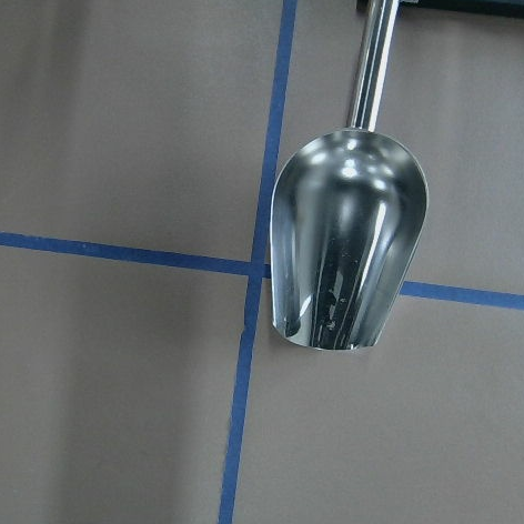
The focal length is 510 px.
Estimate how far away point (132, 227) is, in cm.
37.3
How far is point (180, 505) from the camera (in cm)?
36.0
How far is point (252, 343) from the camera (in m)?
0.363
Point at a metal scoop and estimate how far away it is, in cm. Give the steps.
Pixel: (348, 252)
Endpoints: (337, 350), (362, 36)
Apparent span = sqrt((362 - 337)**2 + (350 - 36)**2) = 315 px
Physical span ~ 20.4 cm
Distance from the camera = focal length * physical span / apparent span = 510 * 20.4 / 315 = 33.0 cm
